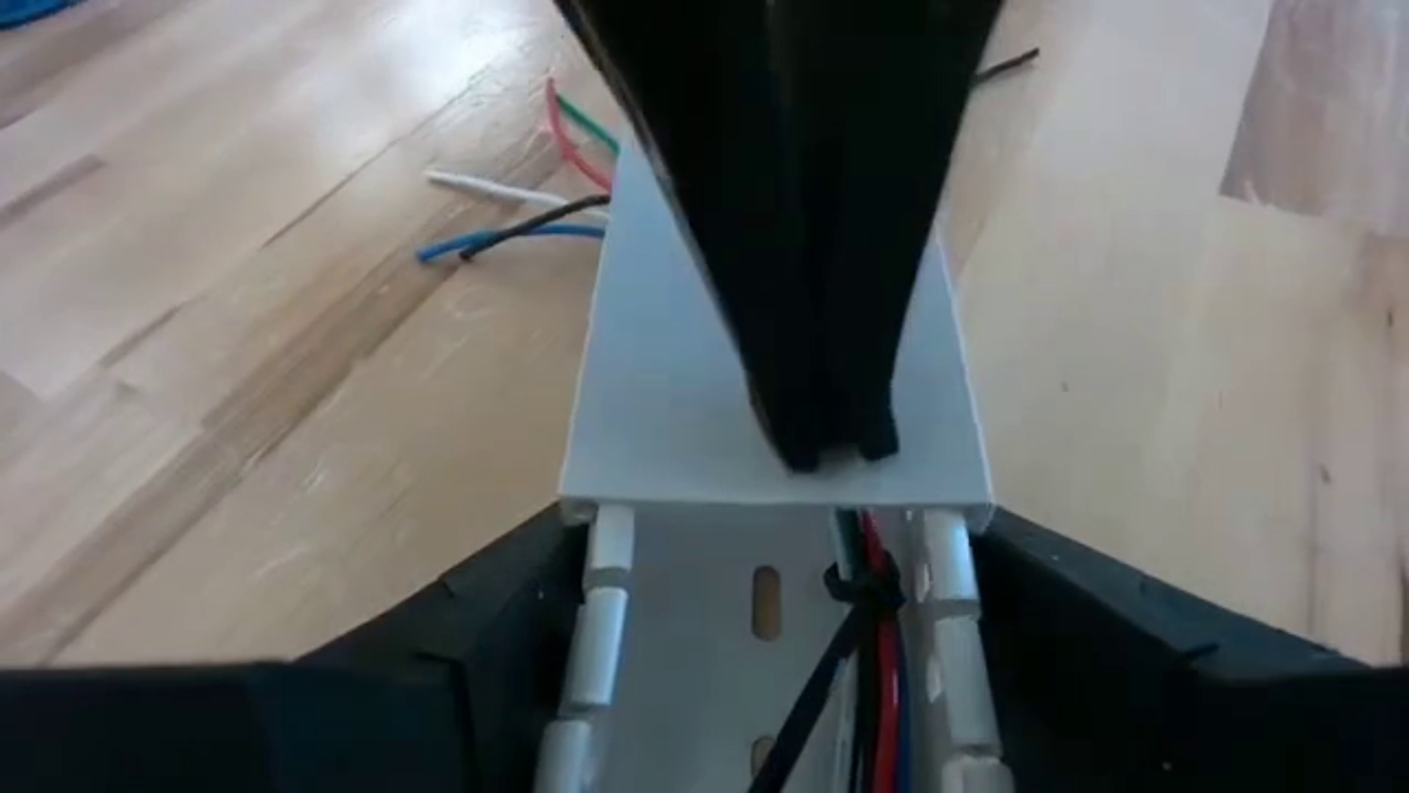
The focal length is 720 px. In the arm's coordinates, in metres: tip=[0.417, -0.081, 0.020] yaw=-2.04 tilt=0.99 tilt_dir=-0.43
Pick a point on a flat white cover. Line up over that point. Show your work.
Flat white cover: pixel (683, 382)
Spot straight below the gripper: (776, 523)
Error right in the image ≈ -0.012 m
Error up in the image ≈ 0.010 m
Image right, in the arm's axes = (cos(yaw), sin(yaw)) = (cos(-2.04), sin(-2.04)) = (-0.452, -0.892)
Image up, in the arm's axes = (-sin(yaw), cos(yaw)) = (0.892, -0.452)
Move = error right × image right + error up × image up = -0.012 × (-0.452, -0.892) + 0.010 × (0.892, -0.452) = (0.014, 0.006) m
Goal = tip + move = (0.417, -0.081) + (0.014, 0.006) = (0.431, -0.075) m
Distance to move = √(0.014² + 0.006²) = 0.015 m
Lined up before the move (within 0.02 m)? 0.015 < 0.02, so yes
